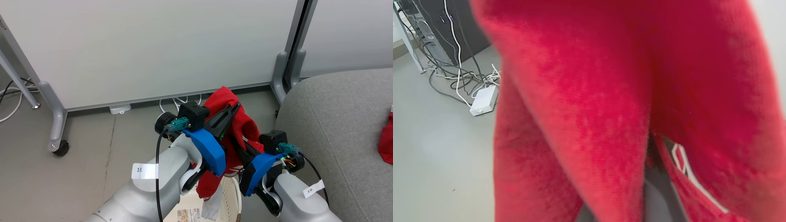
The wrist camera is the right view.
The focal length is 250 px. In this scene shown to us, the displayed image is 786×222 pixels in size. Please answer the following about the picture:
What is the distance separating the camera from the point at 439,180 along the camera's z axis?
934 mm

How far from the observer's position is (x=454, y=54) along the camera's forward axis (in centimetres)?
175.3

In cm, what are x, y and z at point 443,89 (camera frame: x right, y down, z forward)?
(-81.1, -11.9, 155.3)

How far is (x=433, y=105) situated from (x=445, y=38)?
48.6cm

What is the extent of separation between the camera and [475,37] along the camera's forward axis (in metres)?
1.923

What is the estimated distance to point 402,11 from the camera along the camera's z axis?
5.431ft

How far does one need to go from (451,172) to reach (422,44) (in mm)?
1220

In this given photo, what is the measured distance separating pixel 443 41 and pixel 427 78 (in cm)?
27.9

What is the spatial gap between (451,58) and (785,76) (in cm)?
182.2

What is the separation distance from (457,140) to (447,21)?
940 millimetres

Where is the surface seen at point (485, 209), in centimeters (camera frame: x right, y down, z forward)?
(-29.5, 28.5, 75.9)

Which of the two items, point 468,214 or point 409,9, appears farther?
point 409,9

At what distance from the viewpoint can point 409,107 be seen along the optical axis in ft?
4.932

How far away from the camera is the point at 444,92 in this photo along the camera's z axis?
59.67 inches

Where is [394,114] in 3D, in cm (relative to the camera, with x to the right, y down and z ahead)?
(-102.2, 2.4, 147.6)

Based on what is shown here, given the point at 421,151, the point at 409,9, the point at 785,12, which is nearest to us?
the point at 785,12

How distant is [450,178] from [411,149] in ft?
1.194

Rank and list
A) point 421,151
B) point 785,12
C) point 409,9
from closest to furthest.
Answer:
point 785,12
point 421,151
point 409,9

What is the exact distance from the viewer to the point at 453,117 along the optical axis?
1.261 meters

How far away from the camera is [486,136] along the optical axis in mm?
1053

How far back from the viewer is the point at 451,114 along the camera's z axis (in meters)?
1.291
